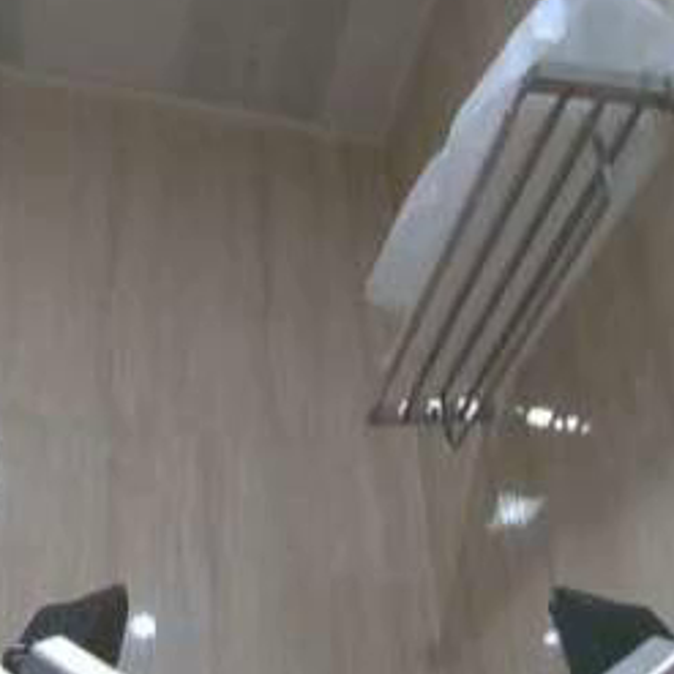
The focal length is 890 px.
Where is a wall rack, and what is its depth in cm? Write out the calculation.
Position in the image: (519, 236)
Endpoints: (390, 424), (623, 74)
Apparent size = √((623 - 390)² + (424 - 74)²) = 420 px
True size ≈ 55.4 cm
Depth = focal length · true size / apparent size = 890 · 55.4 / 420 = 117.4 cm
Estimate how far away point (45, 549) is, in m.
1.412
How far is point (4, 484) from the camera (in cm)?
143.6
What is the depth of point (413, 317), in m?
1.194
